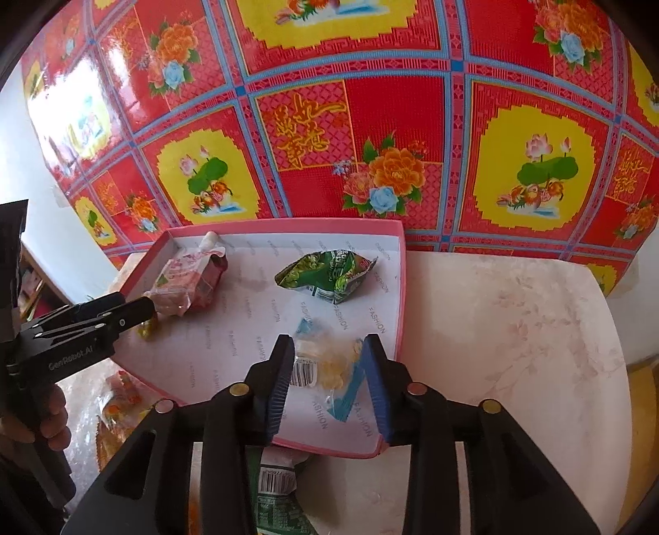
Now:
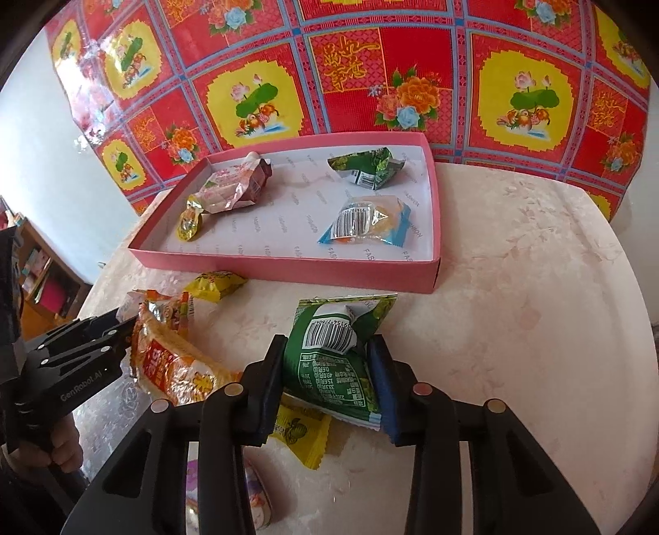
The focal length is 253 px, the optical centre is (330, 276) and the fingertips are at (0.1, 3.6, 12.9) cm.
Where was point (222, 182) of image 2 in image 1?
[173, 279]
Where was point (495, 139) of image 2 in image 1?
[492, 222]
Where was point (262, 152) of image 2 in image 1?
[221, 232]
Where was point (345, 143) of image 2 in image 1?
[308, 230]
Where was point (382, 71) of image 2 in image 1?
[350, 141]
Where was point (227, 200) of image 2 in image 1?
[179, 305]
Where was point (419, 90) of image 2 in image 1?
[398, 165]
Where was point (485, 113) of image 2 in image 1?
[483, 191]
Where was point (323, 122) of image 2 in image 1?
[282, 205]
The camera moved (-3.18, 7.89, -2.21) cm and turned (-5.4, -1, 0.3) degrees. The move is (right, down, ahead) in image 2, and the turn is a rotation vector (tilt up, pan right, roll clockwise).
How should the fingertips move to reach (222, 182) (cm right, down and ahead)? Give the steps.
Match in image 1: (173, 279)
Lens distortion: too large to triangulate
Depth ≈ 22.1 cm
Right of the camera ≈ -10.7 cm
Down from the camera ≈ -9.3 cm
From the fingertips = (right, down, depth) - fingertips = (-10.7, -9.3, 22.1) - (0.1, 3.6, 12.9) = (-10.8, -12.9, 9.2) cm
Would closing now pinch that exact spot? no
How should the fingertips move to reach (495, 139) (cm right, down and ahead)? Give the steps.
Match in image 1: (492, 222)
Lens distortion: too large to triangulate
Depth ≈ 19.3 cm
Right of the camera ≈ 17.1 cm
Down from the camera ≈ -14.2 cm
From the fingertips = (right, down, depth) - fingertips = (17.1, -14.2, 19.3) - (0.1, 3.6, 12.9) = (17.0, -17.8, 6.4) cm
Would closing now pinch that exact spot? no
